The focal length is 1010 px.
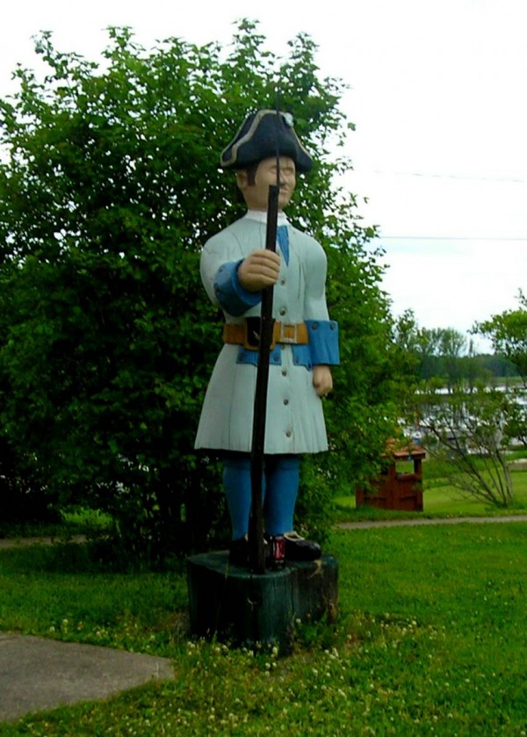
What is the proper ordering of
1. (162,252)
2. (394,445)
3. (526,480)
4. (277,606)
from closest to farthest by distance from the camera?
1. (277,606)
2. (162,252)
3. (394,445)
4. (526,480)

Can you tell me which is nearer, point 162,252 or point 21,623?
point 21,623

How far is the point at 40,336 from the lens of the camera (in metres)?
7.80

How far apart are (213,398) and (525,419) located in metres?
8.77

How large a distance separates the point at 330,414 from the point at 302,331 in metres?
2.77

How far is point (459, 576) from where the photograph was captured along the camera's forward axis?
7.69m

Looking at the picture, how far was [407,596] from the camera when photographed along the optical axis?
22.1 ft

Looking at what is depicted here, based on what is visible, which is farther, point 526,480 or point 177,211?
point 526,480

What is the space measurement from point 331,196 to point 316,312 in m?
2.99

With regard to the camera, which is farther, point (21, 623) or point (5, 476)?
point (5, 476)

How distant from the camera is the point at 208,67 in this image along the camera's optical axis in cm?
795

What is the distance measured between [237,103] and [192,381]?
2111 millimetres

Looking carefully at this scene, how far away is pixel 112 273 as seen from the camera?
769 cm

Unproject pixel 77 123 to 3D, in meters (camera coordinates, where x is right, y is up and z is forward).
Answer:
(-1.40, 1.85, 7.65)

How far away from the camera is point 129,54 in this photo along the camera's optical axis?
7.90 meters

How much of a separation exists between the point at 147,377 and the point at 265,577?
2.71m

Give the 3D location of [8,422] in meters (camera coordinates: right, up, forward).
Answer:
(-2.14, -0.46, 8.50)

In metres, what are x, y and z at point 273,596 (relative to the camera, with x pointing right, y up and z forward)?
(0.05, -1.16, 5.18)

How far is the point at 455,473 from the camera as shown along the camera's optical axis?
17797 mm

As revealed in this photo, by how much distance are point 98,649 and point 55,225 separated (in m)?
3.83

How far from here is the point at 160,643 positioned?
5.30 metres

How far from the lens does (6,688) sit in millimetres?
4520

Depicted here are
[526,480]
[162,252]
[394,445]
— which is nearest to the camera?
[162,252]
